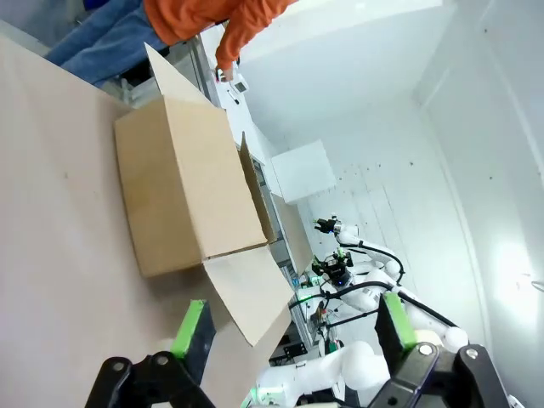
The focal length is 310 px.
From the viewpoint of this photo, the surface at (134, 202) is 15 in away.
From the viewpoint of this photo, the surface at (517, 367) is 101 in away.
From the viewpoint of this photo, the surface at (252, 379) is 19 in away.
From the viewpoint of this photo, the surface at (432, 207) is 128 in away.
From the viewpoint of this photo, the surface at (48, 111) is 12 in away.
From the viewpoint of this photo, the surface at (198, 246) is 14 in away.
